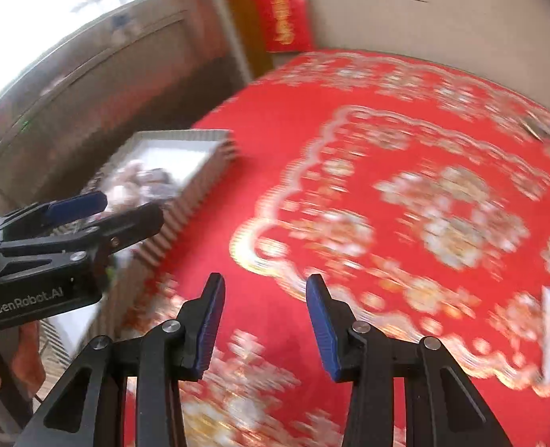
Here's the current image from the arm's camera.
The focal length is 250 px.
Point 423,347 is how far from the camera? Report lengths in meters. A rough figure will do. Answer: The depth is 0.07m.
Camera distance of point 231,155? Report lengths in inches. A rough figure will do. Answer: About 11in from the camera.
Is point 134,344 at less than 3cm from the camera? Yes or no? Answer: no
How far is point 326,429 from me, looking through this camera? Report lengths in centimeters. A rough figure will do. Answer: Its depth is about 12cm.
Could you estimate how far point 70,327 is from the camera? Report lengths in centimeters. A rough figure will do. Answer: Roughly 20cm.
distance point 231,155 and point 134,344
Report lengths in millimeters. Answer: Around 254mm, point to point.
